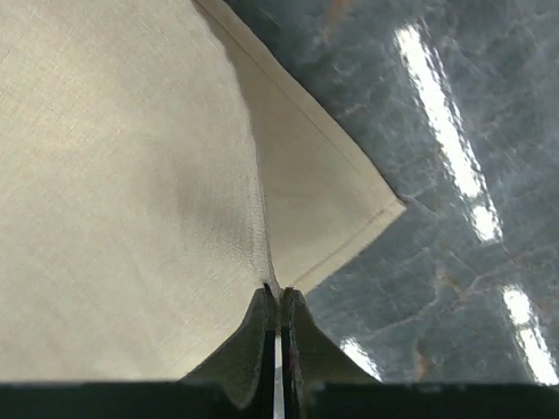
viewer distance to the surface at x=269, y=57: 231 millimeters.
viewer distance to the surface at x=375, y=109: 233 millimeters.
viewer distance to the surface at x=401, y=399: 33 millimeters.
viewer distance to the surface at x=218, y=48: 217 millimeters.
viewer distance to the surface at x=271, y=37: 227 millimeters.
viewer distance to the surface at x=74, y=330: 294 millimeters.
